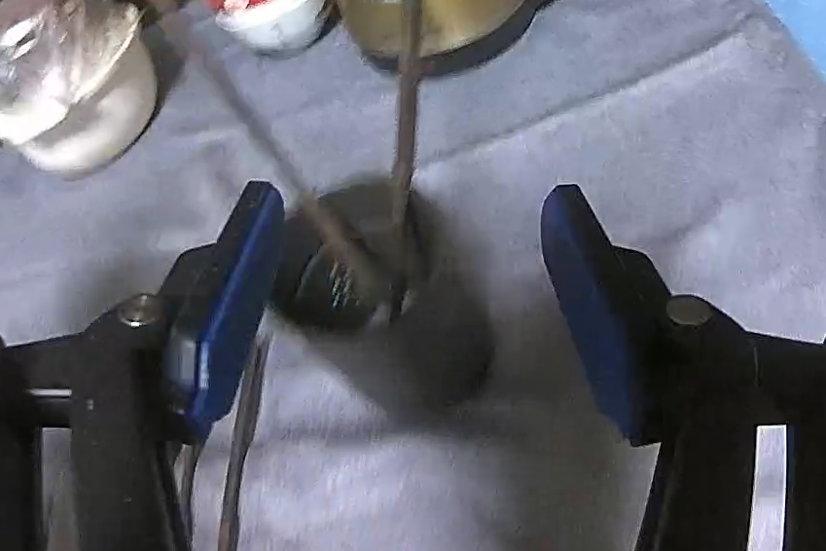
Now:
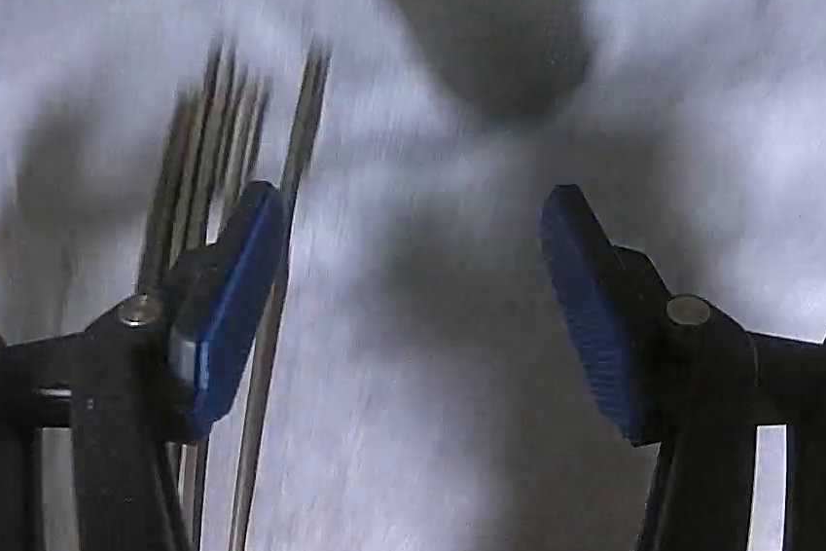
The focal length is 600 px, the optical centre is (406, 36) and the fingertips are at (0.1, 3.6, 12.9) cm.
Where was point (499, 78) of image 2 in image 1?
[415, 392]
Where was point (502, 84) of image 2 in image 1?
[418, 395]
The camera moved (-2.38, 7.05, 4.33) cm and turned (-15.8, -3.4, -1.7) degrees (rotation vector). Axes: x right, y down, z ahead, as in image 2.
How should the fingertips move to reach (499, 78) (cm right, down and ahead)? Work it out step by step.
In image 1: (415, 392)
Lens distortion: too large to triangulate
Estimated depth ≈ 21.6 cm
Right of the camera = (x - centre x) × depth / focal length = (499 - 406) × 21.6 / 600 = 3.3 cm
Down from the camera = (y - centre y) × depth / focal length = (78 - 36) × 21.6 / 600 = 1.5 cm
From the fingertips = (right, down, depth) - fingertips = (3.3, 1.5, 21.6) - (0.1, 3.6, 12.9) = (3.2, -2.1, 8.7) cm
Would the fingertips close on that exact spot? no
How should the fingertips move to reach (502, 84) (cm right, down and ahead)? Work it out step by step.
In image 1: (418, 395)
Lens distortion: too large to triangulate
Estimated depth ≈ 21.8 cm
Right of the camera = (x - centre x) × depth / focal length = (502 - 406) × 21.8 / 600 = 3.5 cm
Down from the camera = (y - centre y) × depth / focal length = (84 - 36) × 21.8 / 600 = 1.7 cm
From the fingertips = (right, down, depth) - fingertips = (3.5, 1.7, 21.8) - (0.1, 3.6, 12.9) = (3.4, -1.9, 8.9) cm
Would the fingertips close on that exact spot? no
